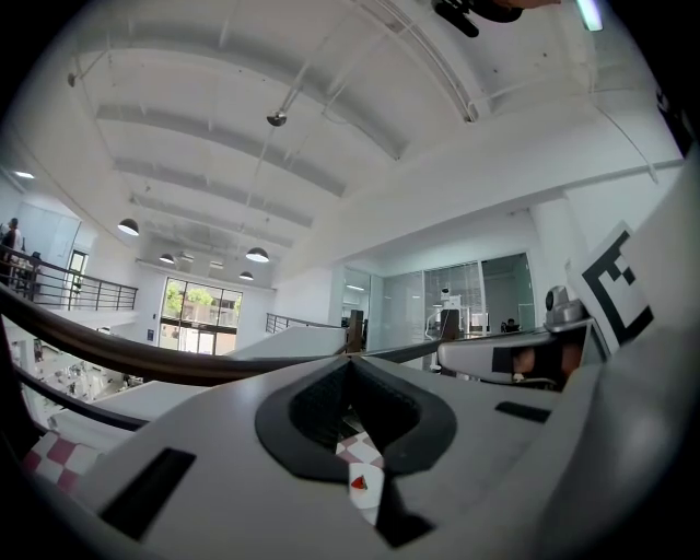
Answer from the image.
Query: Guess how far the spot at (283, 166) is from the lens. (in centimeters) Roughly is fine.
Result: 270cm from the camera.
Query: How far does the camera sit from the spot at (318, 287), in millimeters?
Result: 4048mm from the camera.
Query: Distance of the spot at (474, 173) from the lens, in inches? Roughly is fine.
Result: About 53in from the camera.
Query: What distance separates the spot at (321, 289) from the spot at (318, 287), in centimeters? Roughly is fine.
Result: The distance is about 13cm.
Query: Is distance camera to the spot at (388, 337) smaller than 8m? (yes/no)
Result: Yes
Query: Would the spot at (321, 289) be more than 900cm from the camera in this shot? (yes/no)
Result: No
